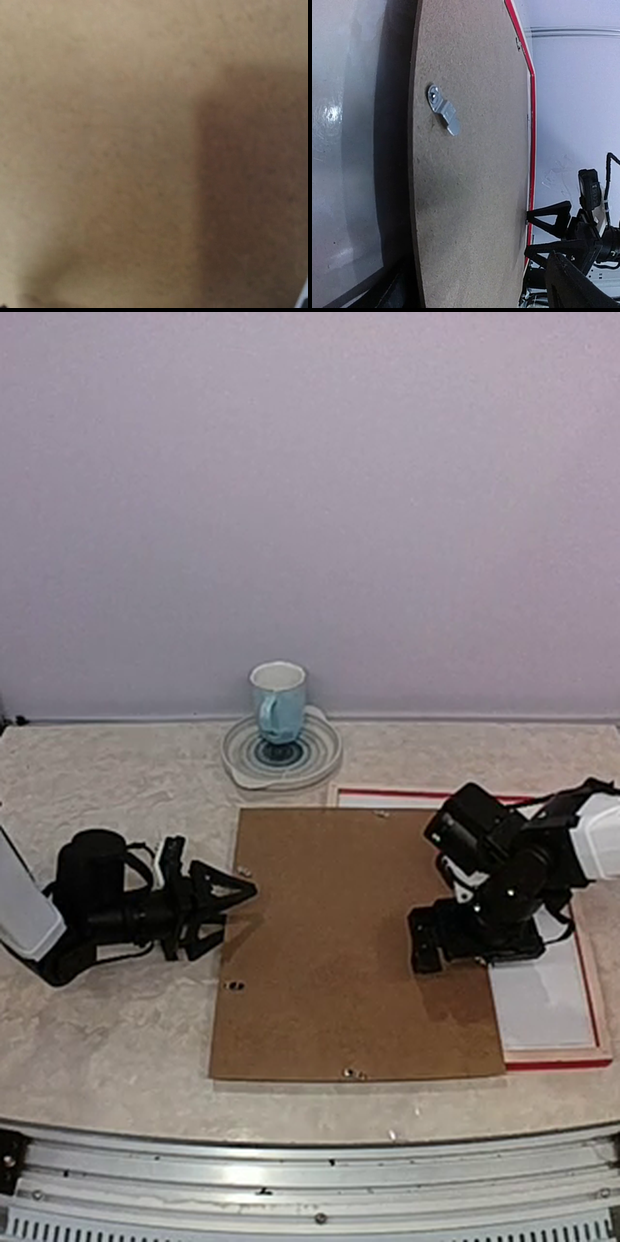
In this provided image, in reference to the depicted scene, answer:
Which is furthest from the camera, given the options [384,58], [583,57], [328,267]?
[583,57]

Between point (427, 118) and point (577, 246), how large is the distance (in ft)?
0.834

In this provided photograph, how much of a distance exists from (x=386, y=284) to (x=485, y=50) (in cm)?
16.7

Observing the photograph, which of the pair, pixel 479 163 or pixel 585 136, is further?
pixel 585 136

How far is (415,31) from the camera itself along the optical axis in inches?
3.24

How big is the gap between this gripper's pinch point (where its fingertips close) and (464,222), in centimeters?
4.1

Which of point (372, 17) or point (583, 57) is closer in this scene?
point (372, 17)

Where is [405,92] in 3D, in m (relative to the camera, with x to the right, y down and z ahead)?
(-0.027, -0.027, 0.098)

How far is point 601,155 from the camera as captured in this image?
656 mm

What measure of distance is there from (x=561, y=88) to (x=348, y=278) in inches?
30.98

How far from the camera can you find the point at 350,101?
69 millimetres

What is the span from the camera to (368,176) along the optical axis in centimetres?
7.8

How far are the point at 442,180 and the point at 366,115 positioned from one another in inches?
1.83

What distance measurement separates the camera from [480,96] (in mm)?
157

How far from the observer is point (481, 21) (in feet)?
0.512

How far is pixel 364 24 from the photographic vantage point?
0.069m

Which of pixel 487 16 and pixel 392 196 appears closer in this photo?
pixel 392 196

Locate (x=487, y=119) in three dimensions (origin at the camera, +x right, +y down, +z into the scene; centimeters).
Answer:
(1.7, -2.7, 17.4)

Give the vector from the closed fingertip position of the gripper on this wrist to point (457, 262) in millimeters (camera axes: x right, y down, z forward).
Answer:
(-12, 12, 27)

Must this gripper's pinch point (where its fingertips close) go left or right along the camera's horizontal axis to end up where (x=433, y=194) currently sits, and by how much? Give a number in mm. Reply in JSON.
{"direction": "left", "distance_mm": 21}

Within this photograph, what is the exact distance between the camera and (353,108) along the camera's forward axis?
0.070 m

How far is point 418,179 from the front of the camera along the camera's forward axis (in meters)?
0.087

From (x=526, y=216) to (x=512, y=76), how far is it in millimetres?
233

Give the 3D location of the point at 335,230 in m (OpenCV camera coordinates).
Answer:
(-0.043, 0.025, 0.063)

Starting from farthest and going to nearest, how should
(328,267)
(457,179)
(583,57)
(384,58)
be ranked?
(583,57) → (457,179) → (384,58) → (328,267)

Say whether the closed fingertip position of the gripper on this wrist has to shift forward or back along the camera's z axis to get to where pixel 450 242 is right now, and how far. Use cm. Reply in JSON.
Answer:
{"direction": "forward", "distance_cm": 1.9}
